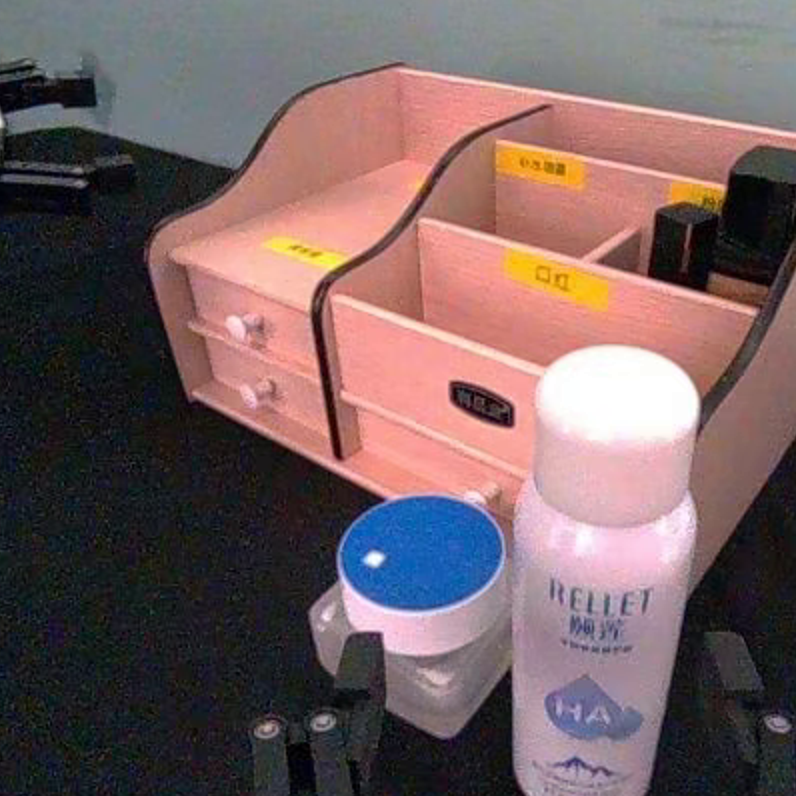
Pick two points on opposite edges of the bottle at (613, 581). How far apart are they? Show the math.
Physical size ≈ 4.1 cm
Edge pixels: (513, 578), (689, 584)
Size in the image = sqrt((689 - 513)^2 + (584 - 578)^2) = 176 px
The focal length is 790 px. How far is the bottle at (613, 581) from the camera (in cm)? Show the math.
Depth = focal length * physical size / size in the image = 790 * 4.1 / 176 = 18.4 cm
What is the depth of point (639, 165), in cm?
39.8
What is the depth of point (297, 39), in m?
0.615
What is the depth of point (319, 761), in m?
0.129
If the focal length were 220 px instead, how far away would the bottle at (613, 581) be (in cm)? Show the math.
Depth = focal length * physical size / size in the image = 220 * 4.1 / 176 = 5.1 cm
